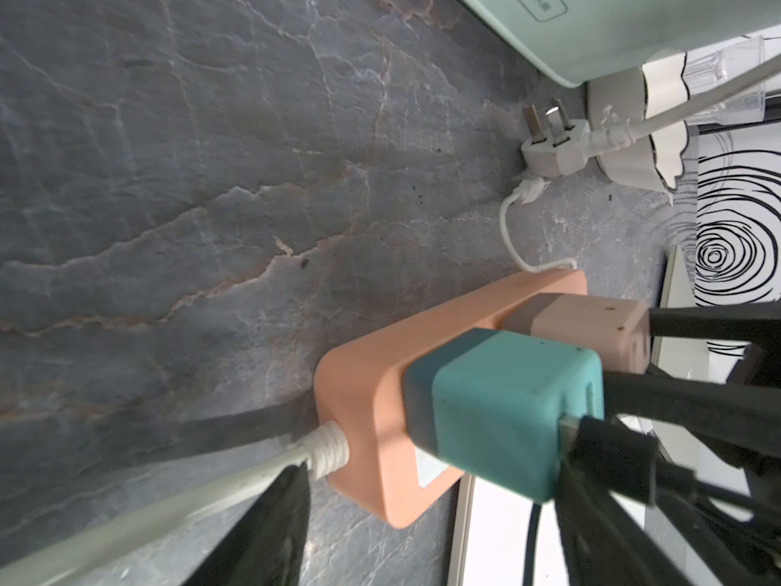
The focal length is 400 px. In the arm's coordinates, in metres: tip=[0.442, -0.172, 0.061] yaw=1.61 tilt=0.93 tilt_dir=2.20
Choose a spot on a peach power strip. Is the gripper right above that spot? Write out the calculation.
Peach power strip: at (392, 479)
Where the gripper would land: (356, 444)
Error right in the picture ~ 0.008 m
Error up in the picture ~ -0.010 m
Picture right, in the arm's axes = (cos(yaw), sin(yaw)) = (cos(1.61), sin(1.61)) = (-0.039, 0.999)
Picture up, in the arm's axes = (-sin(yaw), cos(yaw)) = (-0.999, -0.039)
Move = error right * picture right + error up * picture up = 0.008 * (-0.039, 0.999) + (-0.010) * (-0.999, -0.039) = (0.010, 0.008) m
Target = tip + move = (0.442, -0.172) + (0.010, 0.008) = (0.452, -0.164) m
Distance to move = sqrt(0.010**2 + 0.008**2) = 0.013 m
Lined up (within 0.02 m)? 0.013 < 0.02, so yes
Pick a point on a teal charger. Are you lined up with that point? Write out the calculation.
Teal charger: at (490, 391)
Where the gripper would land: (356, 444)
Error right in the picture ~ 0.013 m
Error up in the picture ~ 0.019 m
Picture right, in the arm's axes = (cos(yaw), sin(yaw)) = (cos(1.61), sin(1.61)) = (-0.039, 0.999)
Picture up, in the arm's axes = (-sin(yaw), cos(yaw)) = (-0.999, -0.039)
Move = error right * picture right + error up * picture up = 0.013 * (-0.039, 0.999) + 0.019 * (-0.999, -0.039) = (-0.019, 0.012) m
Target = tip + move = (0.442, -0.172) + (-0.019, 0.012) = (0.423, -0.160) m
Distance to move = sqrt((-0.019)**2 + 0.012**2) = 0.022 m
Lined up (within 0.02 m)? 0.022 >= 0.02, so no
